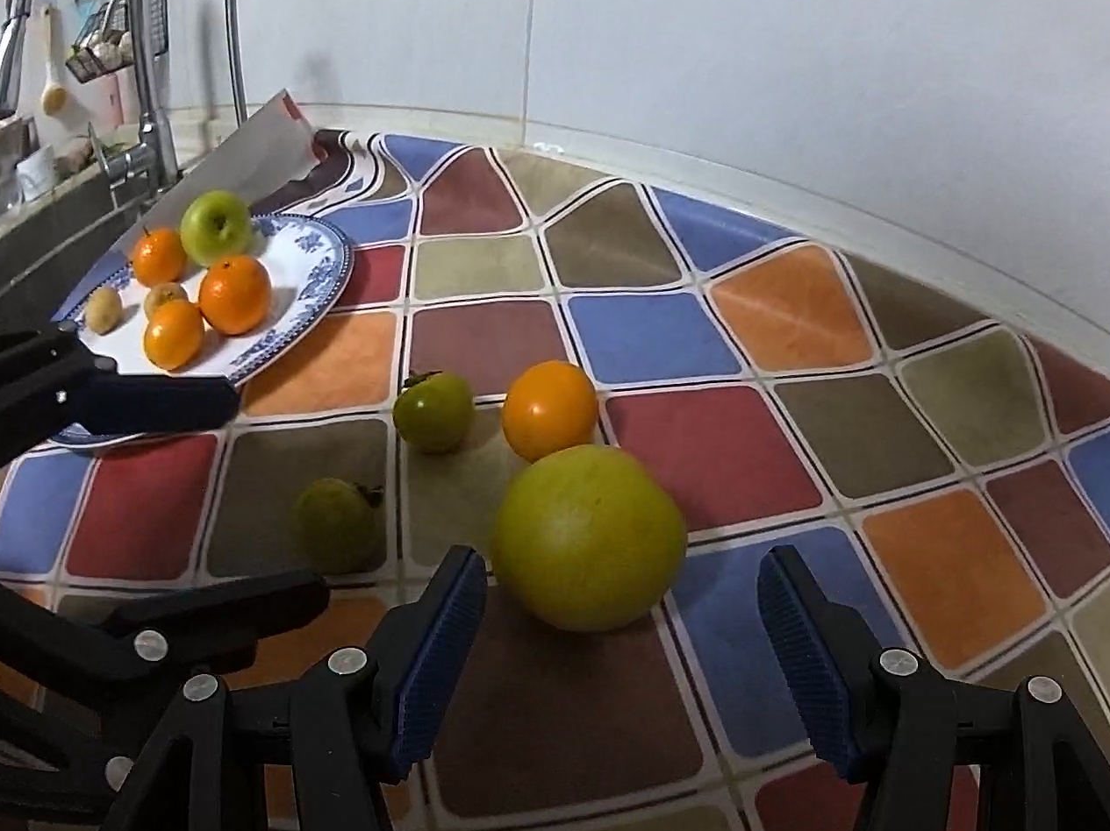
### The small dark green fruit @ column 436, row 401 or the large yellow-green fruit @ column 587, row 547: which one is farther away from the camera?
The small dark green fruit is deeper.

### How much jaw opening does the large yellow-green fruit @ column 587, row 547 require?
That'd be about 1.9 inches.

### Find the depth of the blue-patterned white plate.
Approximately 10.6 inches.

